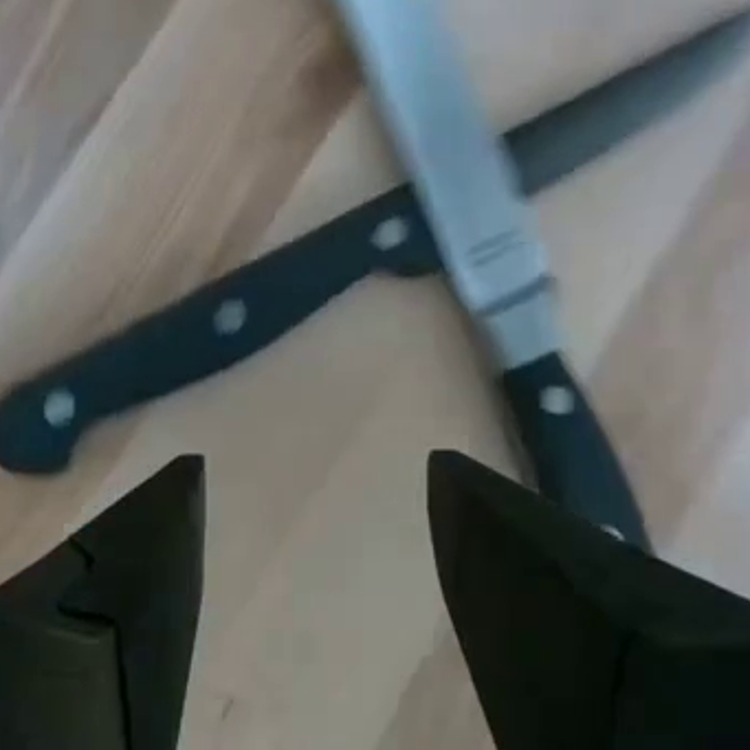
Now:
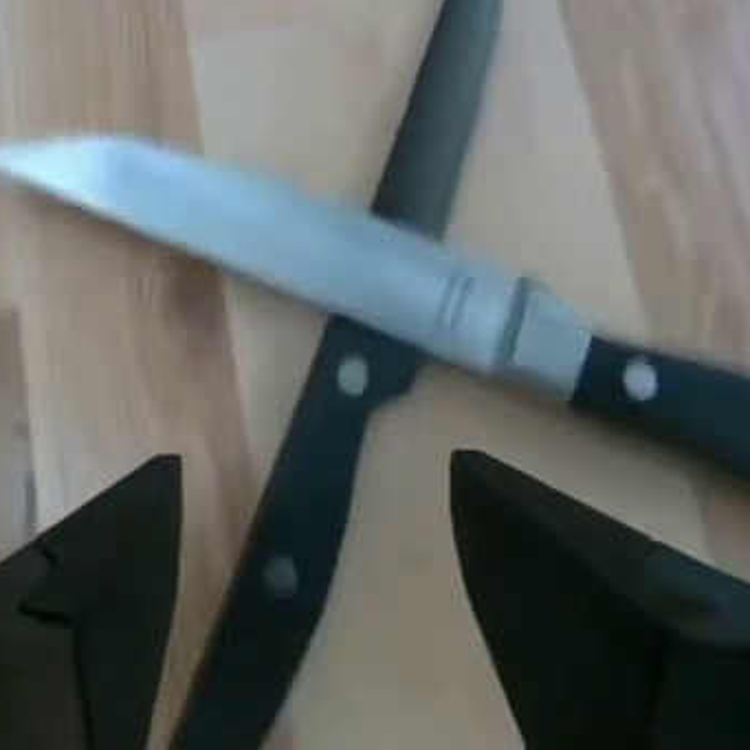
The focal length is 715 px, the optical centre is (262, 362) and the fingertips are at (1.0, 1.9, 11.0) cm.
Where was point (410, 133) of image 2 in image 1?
[575, 109]
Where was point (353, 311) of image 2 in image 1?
[426, 195]
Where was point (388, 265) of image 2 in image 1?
[478, 182]
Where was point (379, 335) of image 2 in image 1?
[425, 224]
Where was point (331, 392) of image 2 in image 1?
[363, 232]
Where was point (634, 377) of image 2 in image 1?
[552, 395]
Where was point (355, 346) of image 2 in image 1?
[406, 216]
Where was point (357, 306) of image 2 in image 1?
[433, 196]
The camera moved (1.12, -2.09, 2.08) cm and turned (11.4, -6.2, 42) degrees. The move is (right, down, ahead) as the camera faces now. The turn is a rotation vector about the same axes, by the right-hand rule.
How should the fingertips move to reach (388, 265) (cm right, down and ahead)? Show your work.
Same point in image 1: (478, 182)
Lens distortion: small
With the camera's turn undone = (478, 182) rotated by (-11.4, 6.2, -42) degrees = (420, 191)
Disparity in y = 191 - 265 = -74 px
Pixels from centre = 191 - 362 = -171 px
Depth = (focal length * move down - pixels from centre * move ahead) / disparity = (715 * (-2.09) - (-171) * 2.08) / (-74) = (-1494.35 - (-355.68)) / (-74) = -1138.67 / (-74) = 15.4 cm
Right of the camera = (x - centre x) * depth / focal length = (388 - 262) * 15.4 / 715 = 2.7 cm
Down from the camera = (y - centre y) * depth / focal length = (265 - 362) * 15.4 / 715 = -2.1 cm
Offset = (right, down, depth) - fingertips = (2.7, -2.1, 15.4) - (1.0, 1.9, 11.0) = (1.7, -4.0, 4.4) cm
Is that point where the fingertips would close? no
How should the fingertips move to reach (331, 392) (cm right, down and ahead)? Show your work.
Same point in image 1: (363, 232)
Lens distortion: small
With the camera's turn undone = (363, 232) rotated by (-11.4, 6.2, -42) degrees = (370, 302)
Disparity in y = 302 - 392 = -90 px
Pixels from centre = 302 - 362 = -60 px
Depth = (focal length * move down - pixels from centre * move ahead) / disparity = (715 * (-2.09) - (-60) * 2.08) / (-90) = (-1494.35 - (-124.8)) / (-90) = -1369.55 / (-90) = 15.2 cm
Right of the camera = (x - centre x) * depth / focal length = (331 - 262) * 15.2 / 715 = 1.5 cm
Down from the camera = (y - centre y) * depth / focal length = (392 - 362) * 15.2 / 715 = 0.6 cm
Offset = (right, down, depth) - fingertips = (1.5, 0.6, 15.2) - (1.0, 1.9, 11.0) = (0.5, -1.3, 4.2) cm
Is that point where the fingertips would close? no
